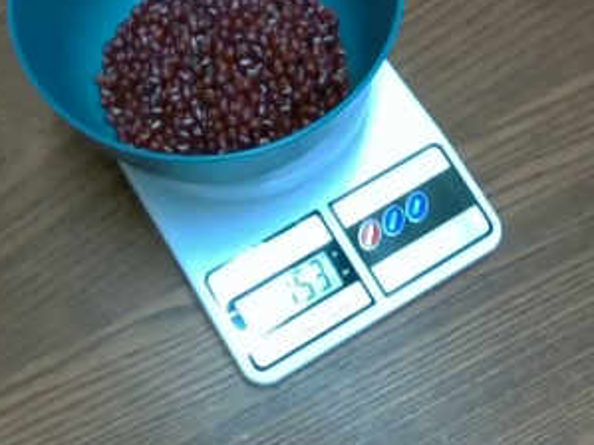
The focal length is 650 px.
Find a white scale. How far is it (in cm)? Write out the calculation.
Pixel: (310, 245)
Edge pixels: (189, 279), (440, 133)
Apparent size = sqrt((440 - 189)^2 + (279 - 133)^2) = 290 px
True size: about 15.1 cm
Depth = focal length * true size / apparent size = 650 * 15.1 / 290 = 33.8 cm
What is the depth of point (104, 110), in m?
0.32
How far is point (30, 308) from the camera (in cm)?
34.2
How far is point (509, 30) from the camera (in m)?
0.38
